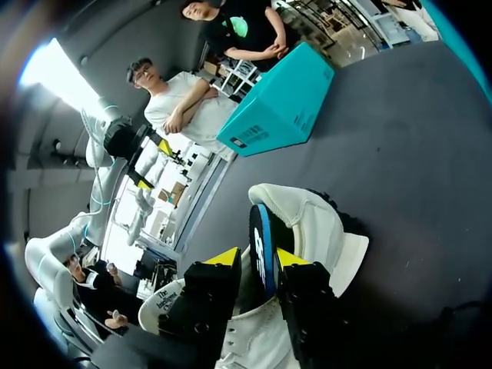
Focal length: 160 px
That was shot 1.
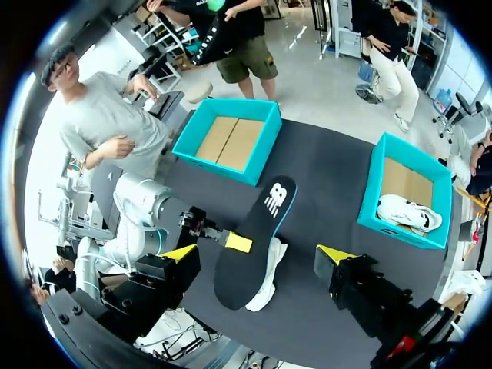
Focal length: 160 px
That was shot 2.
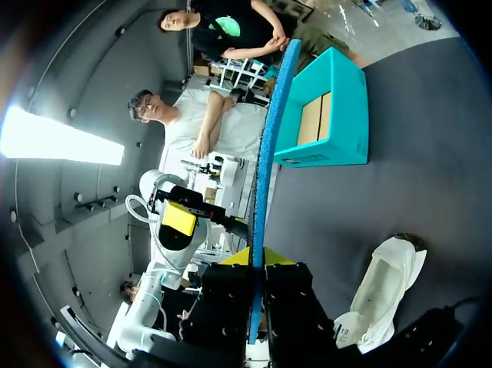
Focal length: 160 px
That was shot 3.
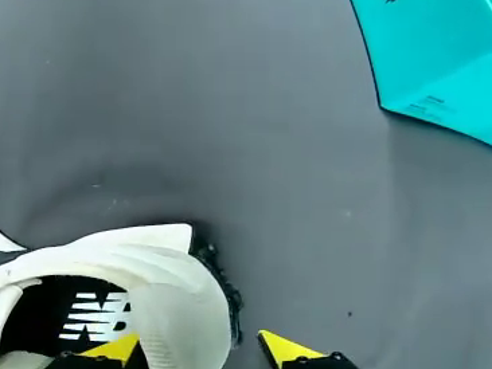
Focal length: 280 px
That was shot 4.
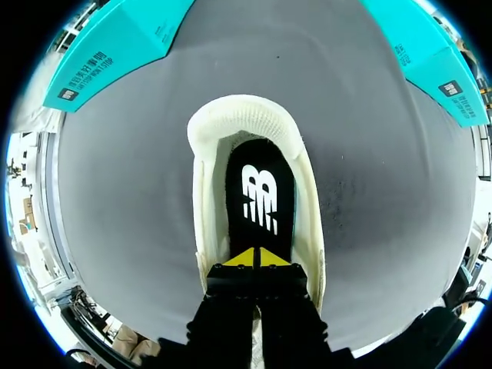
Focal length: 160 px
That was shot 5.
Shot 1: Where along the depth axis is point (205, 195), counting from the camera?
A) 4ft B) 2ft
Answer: A
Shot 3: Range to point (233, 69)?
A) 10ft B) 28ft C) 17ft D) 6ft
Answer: A
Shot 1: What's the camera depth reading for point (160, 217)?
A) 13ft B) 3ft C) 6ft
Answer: A
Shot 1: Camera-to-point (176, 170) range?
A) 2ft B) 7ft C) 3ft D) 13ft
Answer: D
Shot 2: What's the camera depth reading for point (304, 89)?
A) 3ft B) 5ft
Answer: B
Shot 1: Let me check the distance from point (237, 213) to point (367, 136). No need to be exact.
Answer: 1ft
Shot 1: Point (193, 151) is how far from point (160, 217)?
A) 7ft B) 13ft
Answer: A
